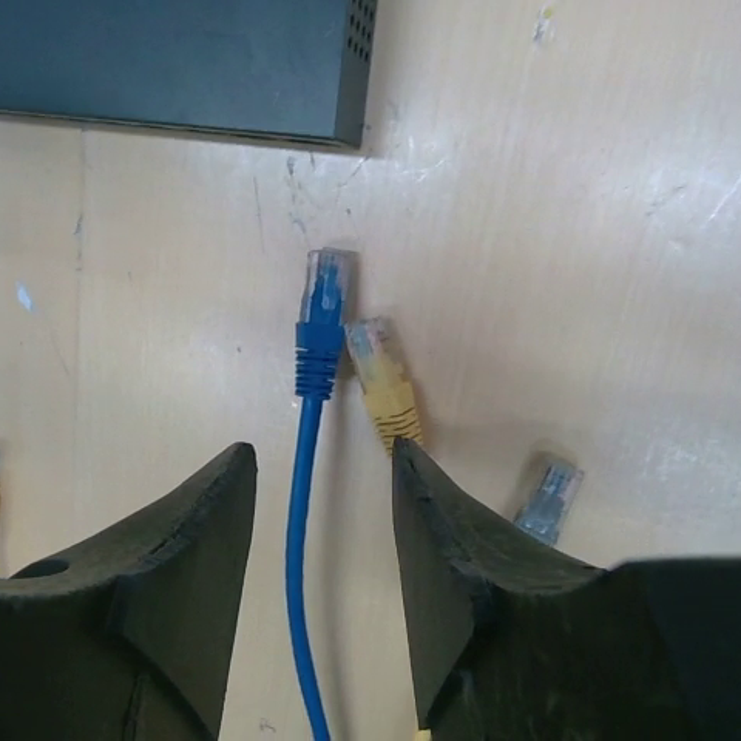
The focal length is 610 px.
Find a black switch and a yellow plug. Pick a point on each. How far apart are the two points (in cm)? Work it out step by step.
Black switch: at (156, 62), depth ≈ 16.2 cm
Yellow plug: at (382, 378), depth ≈ 18.2 cm
Difference in the image plane ≈ 10.5 cm
Depth difference = 18.2 − 16.2 = 2.0 cm
Straight-line distance = √(difference in the image plane² + depth difference²) = √(10.5² + 2.0²) = 10.7 cm
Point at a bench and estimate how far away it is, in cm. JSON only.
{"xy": [650, 232], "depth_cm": 16.0}
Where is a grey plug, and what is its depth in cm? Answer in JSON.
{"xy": [550, 497], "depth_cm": 17.6}
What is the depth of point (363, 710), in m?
0.224
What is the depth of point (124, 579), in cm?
6.7
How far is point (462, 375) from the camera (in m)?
0.184
